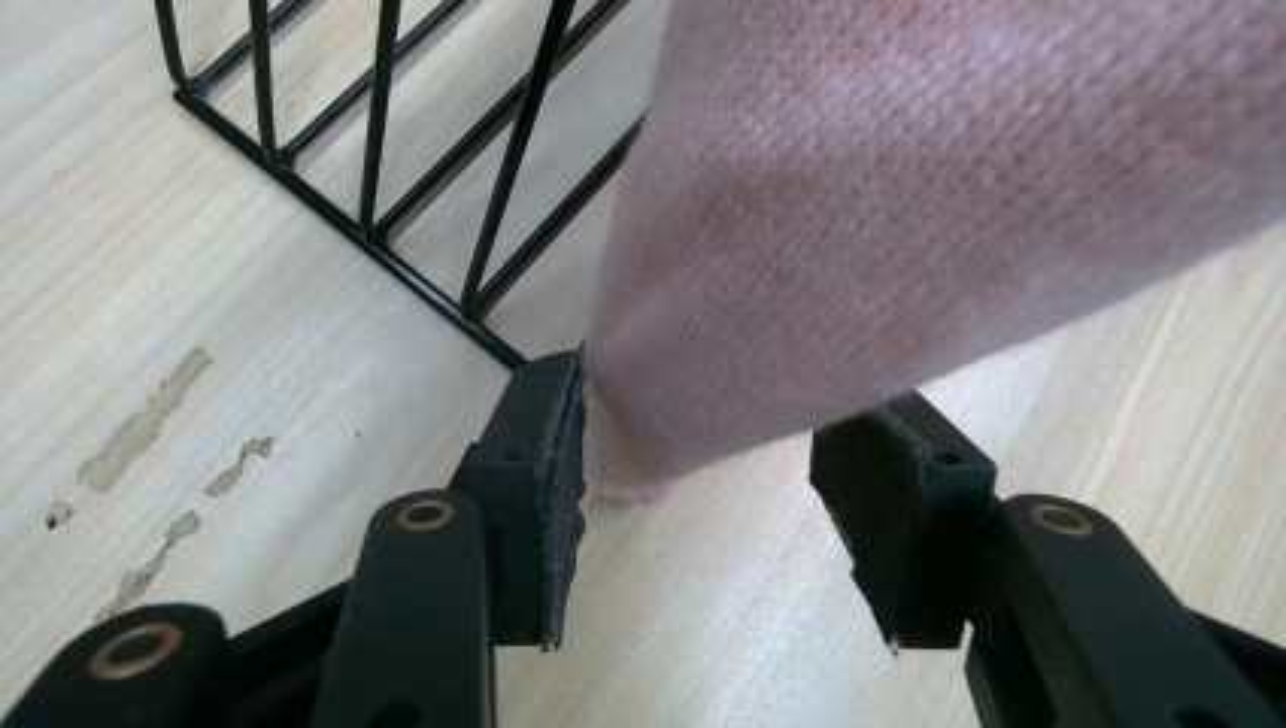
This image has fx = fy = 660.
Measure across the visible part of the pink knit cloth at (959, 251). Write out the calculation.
Physical size ≈ 5.9 cm
Edge pixels: (608, 251), (1220, 251)
Size in pixels = 1220 - 608 = 612 px
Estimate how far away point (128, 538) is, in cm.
15.1
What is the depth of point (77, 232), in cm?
16.3
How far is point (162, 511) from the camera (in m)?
0.153
